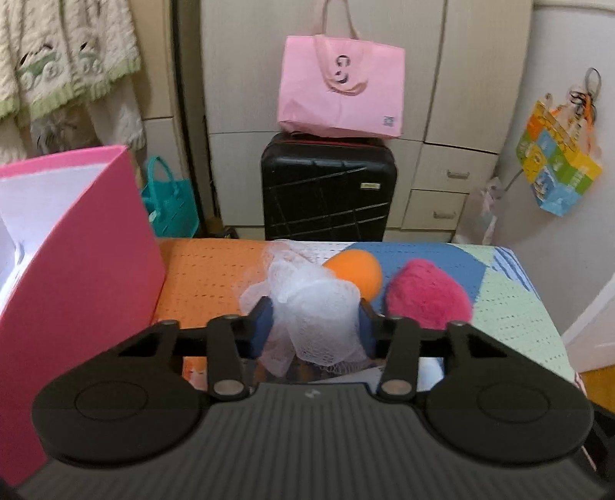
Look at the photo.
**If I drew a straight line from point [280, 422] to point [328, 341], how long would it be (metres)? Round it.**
Roughly 0.09 m in a straight line.

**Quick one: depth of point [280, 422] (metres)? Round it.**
It's about 0.05 m away.

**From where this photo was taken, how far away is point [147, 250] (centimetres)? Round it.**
18 cm, roughly.

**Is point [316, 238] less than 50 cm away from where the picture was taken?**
no

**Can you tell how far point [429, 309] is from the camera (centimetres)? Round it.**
16 cm from the camera.

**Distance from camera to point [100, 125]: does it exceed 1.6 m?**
no

